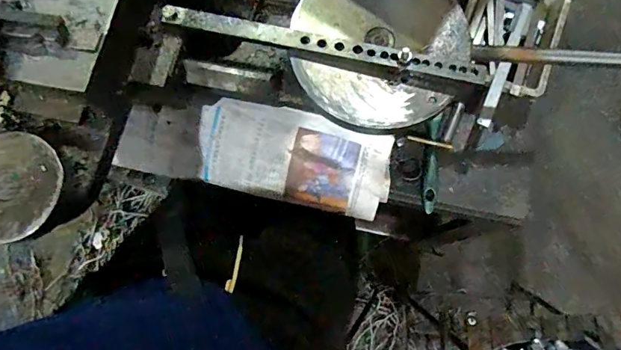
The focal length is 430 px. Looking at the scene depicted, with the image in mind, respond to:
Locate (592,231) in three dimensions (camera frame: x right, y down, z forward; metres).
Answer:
(0.866, 0.173, 1.258)

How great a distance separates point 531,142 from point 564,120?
6.25 inches

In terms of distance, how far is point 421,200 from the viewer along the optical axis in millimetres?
539

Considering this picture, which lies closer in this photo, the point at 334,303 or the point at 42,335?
the point at 42,335

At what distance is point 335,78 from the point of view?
0.431m

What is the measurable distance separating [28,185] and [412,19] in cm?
41.2

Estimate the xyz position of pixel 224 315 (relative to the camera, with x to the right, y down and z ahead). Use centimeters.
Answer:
(-10.1, 16.8, 52.3)

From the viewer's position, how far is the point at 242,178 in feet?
1.798

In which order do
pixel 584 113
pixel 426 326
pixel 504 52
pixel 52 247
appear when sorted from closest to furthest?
pixel 504 52
pixel 52 247
pixel 426 326
pixel 584 113

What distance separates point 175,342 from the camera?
0.489 metres

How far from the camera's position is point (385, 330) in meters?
1.164

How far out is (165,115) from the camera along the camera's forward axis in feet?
1.807

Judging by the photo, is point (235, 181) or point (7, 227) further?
point (235, 181)

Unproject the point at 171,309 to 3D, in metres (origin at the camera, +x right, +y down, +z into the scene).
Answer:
(-0.157, 0.153, 0.502)

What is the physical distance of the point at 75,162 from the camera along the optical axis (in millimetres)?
430

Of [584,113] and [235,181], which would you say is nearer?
[235,181]

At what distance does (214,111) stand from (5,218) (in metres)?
0.240

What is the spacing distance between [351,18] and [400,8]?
2.32 inches

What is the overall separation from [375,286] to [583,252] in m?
0.665

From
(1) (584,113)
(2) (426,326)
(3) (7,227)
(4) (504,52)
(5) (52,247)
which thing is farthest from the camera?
(1) (584,113)

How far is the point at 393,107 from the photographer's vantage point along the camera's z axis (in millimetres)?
423

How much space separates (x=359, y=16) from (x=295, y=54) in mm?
81

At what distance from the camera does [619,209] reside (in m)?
1.240
